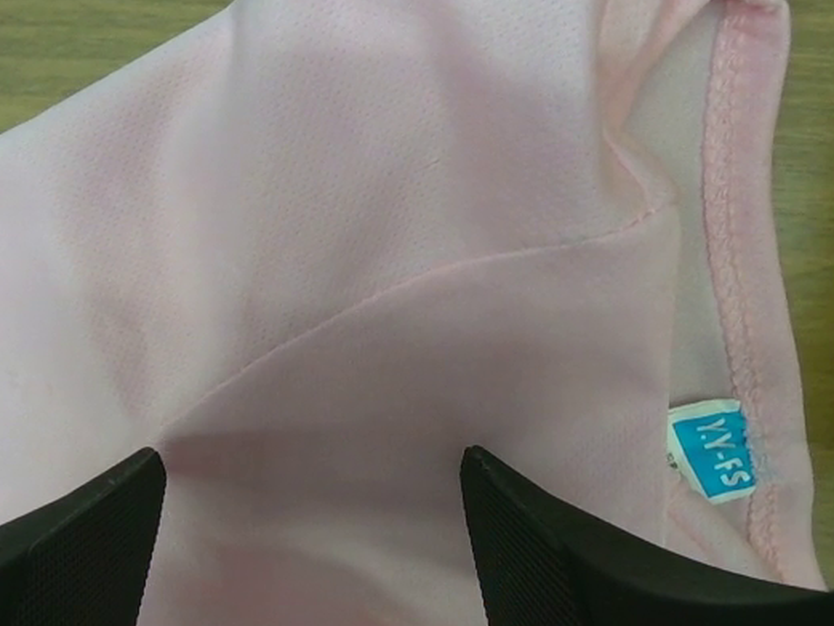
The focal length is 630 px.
Q1. Looking at the picture, what's the actual width of the blue label?
(A) 1.7 centimetres (B) 3.5 centimetres
A1. A

